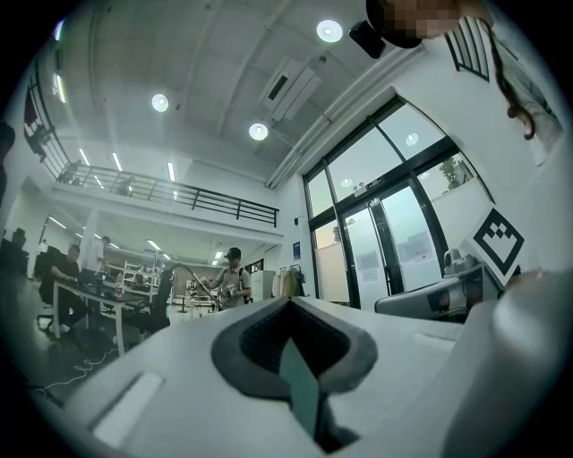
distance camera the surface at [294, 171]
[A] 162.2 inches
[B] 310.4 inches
A

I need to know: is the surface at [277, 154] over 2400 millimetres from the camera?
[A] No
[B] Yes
B

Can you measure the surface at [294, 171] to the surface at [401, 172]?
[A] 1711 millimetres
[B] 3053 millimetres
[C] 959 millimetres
B

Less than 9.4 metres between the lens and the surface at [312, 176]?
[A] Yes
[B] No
A

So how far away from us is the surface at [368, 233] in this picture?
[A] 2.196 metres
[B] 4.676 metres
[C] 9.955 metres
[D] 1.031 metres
A

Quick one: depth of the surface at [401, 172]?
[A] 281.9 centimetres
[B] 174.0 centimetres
B

